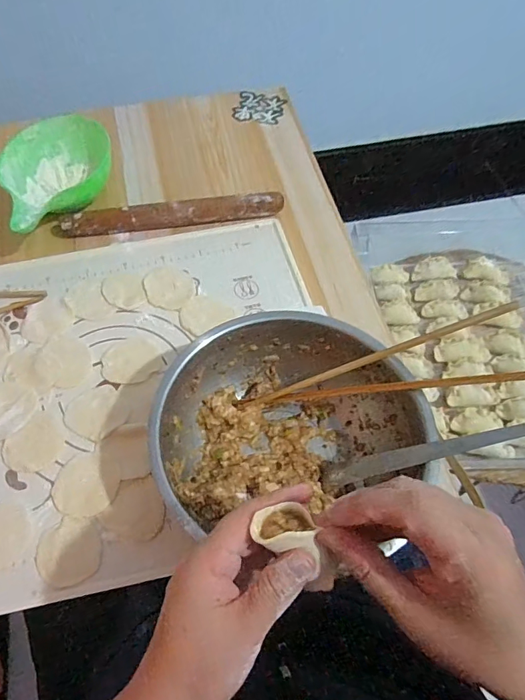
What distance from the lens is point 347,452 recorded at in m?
0.429

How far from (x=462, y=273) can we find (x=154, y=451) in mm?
547

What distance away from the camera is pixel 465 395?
1.866ft

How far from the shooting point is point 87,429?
1.362ft

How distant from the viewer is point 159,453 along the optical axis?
1.093ft

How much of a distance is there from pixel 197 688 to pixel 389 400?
292mm

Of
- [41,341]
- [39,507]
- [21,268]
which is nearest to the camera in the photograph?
[39,507]

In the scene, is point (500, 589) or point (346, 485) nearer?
point (500, 589)

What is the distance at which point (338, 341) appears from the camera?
1.392 feet

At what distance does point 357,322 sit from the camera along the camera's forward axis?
0.525m

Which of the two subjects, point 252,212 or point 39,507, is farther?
point 252,212

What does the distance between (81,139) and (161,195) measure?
12.5 cm

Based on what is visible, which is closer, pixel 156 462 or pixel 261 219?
pixel 156 462

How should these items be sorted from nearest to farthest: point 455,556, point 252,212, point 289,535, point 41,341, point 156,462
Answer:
point 455,556 < point 289,535 < point 156,462 < point 41,341 < point 252,212

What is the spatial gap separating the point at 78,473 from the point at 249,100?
0.639m

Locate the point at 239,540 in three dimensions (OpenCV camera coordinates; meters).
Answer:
(-0.013, 0.106, 0.228)

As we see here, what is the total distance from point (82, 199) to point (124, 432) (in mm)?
310

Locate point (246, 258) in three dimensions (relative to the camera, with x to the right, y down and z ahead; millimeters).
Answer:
(-23, -110, 561)

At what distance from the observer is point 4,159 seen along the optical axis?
1.807 ft

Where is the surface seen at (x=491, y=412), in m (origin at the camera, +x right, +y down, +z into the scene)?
(0.274, 0.080, 0.557)

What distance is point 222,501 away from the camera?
36.6cm

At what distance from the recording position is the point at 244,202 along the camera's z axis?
578 mm

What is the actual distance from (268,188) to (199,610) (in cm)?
55.3
